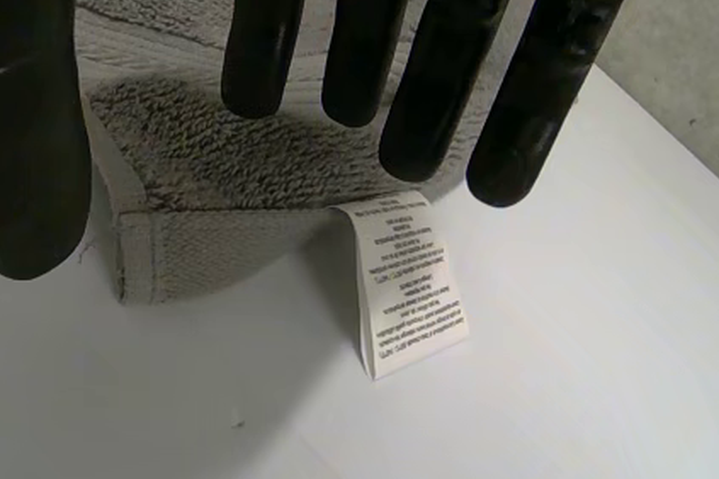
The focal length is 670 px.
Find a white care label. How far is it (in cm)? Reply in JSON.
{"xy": [408, 287], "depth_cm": 17.8}
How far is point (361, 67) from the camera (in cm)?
15.5
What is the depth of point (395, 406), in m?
0.161
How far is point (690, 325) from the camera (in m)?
0.298
